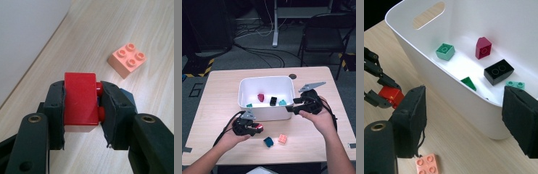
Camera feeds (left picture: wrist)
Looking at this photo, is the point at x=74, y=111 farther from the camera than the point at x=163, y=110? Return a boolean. False
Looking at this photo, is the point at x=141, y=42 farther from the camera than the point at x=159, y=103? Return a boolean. True
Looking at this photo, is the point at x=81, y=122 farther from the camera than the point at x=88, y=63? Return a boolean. False
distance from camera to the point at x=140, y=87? 0.205 m
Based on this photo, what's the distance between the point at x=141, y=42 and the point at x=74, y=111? 0.193 m
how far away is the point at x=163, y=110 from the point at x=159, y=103 0.008 m
